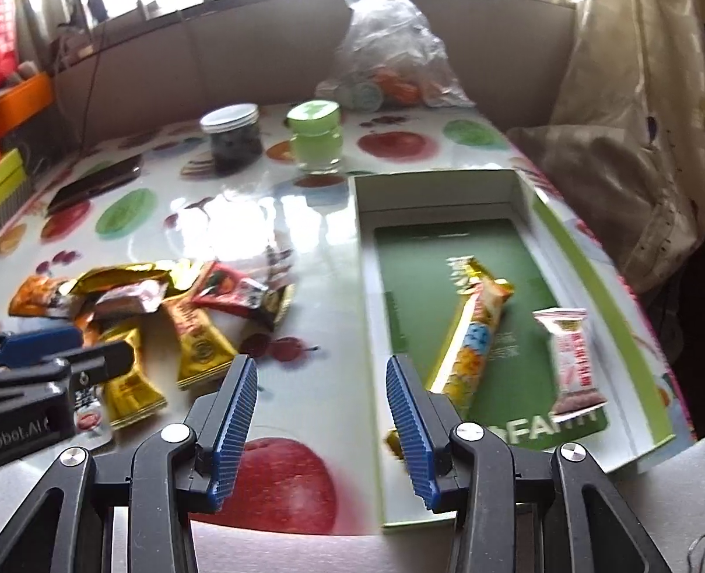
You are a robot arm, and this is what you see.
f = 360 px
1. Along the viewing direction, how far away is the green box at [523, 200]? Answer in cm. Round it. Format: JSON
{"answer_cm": 27}
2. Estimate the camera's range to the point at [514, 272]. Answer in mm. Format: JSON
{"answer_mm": 239}
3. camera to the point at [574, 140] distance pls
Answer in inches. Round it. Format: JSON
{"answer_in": 19}
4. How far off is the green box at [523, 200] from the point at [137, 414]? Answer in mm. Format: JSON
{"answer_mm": 320}
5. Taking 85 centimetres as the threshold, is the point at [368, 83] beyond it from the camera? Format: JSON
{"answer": false}
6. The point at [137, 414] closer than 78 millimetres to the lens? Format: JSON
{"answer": false}
